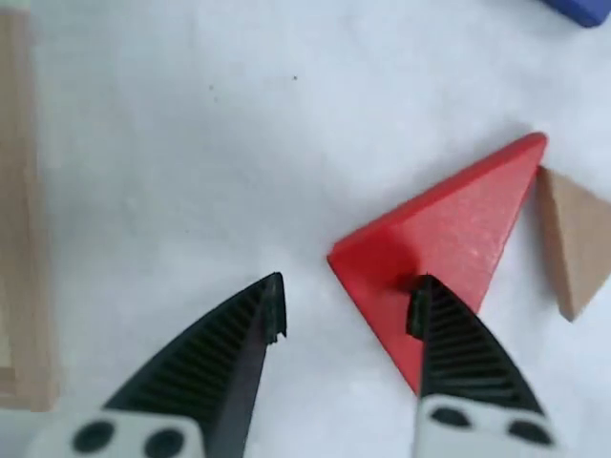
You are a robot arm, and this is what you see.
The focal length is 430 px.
How much farther off is pixel (71, 381) than the tan triangle located at (572, 244) (centimetres)? Leave out the unit.
3.1
The red triangle located at (449, 229) — depth (centimetres)? Leave out the unit.
13.0
Tell me the distance from the viewpoint to pixel (520, 388). (Unit: centimetres) Leave out the unit.
8.5
Tell me how far into the scene pixel (420, 82) sits, measured from the camera. (Unit: centimetres) Leave out the unit.
12.6
